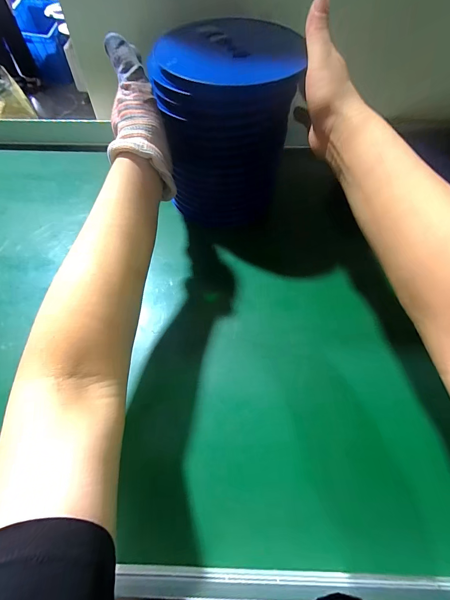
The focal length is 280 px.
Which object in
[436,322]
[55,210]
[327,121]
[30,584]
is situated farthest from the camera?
[55,210]

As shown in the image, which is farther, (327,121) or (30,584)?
(327,121)

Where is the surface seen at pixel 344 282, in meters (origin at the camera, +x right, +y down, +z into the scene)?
(0.161, -0.023, 0.378)

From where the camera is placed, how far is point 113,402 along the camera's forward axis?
0.683ft

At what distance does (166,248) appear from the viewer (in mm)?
409

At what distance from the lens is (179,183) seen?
0.389 meters

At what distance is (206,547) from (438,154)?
84.9 centimetres

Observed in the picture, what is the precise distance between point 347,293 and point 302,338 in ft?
0.295

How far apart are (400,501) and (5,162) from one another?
0.742 metres

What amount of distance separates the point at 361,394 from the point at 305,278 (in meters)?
0.164

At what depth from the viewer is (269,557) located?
0.248 m

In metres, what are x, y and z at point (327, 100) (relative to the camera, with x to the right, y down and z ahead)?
(0.091, -0.177, 0.250)

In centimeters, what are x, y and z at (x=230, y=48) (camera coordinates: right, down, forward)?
(0.6, -28.5, 32.0)

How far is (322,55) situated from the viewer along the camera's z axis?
254mm

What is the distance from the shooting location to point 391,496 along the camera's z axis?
26.8cm

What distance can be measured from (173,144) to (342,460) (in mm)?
409

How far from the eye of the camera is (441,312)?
7.81 inches

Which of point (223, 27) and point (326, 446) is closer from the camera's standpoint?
point (326, 446)

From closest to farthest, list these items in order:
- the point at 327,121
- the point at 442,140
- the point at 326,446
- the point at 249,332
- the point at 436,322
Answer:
the point at 436,322 → the point at 327,121 → the point at 326,446 → the point at 249,332 → the point at 442,140

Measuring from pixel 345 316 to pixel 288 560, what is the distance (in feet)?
0.820

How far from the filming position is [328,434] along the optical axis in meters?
0.294

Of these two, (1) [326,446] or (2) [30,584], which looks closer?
(2) [30,584]

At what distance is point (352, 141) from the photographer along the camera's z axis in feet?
0.804
